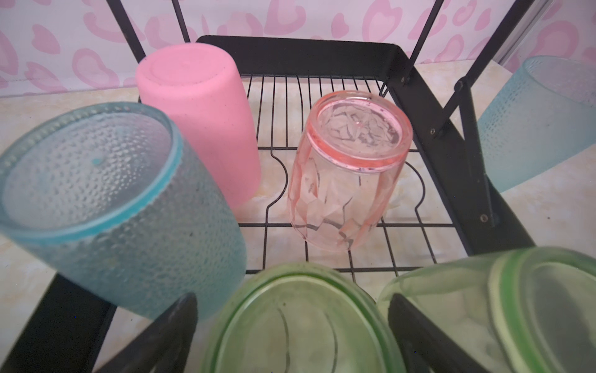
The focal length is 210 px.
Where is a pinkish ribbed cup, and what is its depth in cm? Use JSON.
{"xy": [341, 174], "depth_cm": 11.5}
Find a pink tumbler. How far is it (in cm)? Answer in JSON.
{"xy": [199, 112], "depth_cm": 12.0}
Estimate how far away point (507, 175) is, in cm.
20.5
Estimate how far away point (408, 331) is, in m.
0.078
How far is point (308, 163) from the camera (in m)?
0.131
